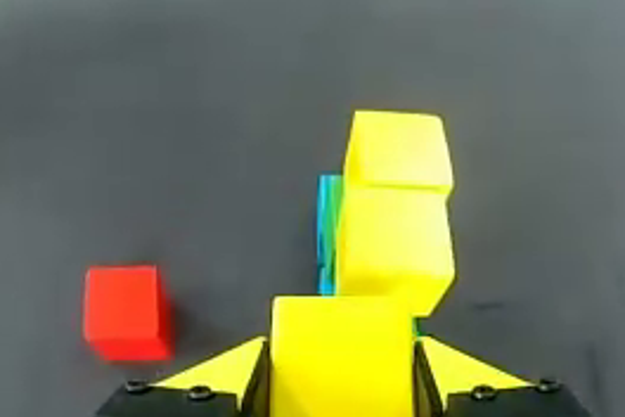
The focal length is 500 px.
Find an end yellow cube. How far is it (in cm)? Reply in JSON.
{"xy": [396, 150], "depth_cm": 15.7}
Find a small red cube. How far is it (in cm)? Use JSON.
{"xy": [126, 321], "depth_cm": 16.6}
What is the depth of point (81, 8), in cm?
32.9
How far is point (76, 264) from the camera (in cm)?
20.6
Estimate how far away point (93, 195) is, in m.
0.231
